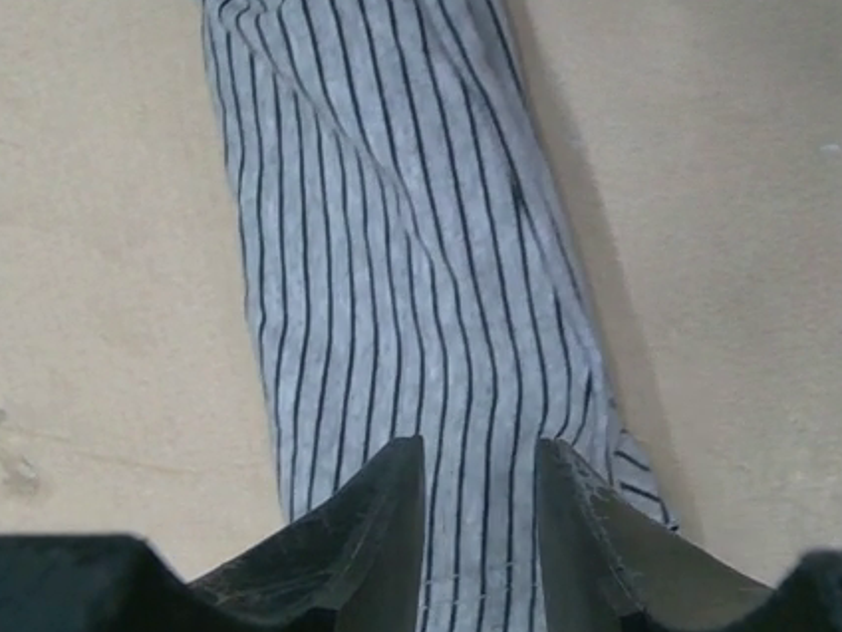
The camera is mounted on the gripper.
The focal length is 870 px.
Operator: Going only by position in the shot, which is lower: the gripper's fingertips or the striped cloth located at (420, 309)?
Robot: the gripper's fingertips
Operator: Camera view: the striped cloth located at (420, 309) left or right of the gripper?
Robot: left
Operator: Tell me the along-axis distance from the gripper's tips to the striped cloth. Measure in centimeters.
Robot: 5.6
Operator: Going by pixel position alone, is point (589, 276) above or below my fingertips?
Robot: above
